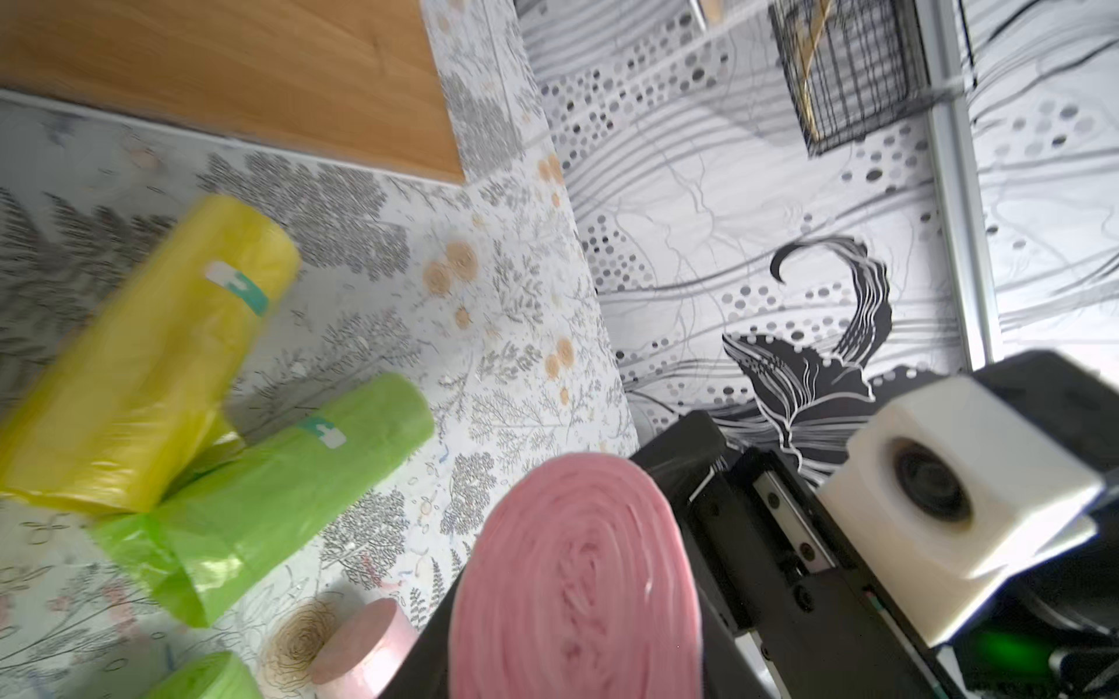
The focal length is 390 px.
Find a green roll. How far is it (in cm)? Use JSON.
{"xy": [196, 549], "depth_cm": 15.2}
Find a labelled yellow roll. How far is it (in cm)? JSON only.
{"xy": [118, 413], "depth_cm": 14.4}
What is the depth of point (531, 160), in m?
0.53
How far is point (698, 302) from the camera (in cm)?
61.7
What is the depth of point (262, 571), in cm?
17.3
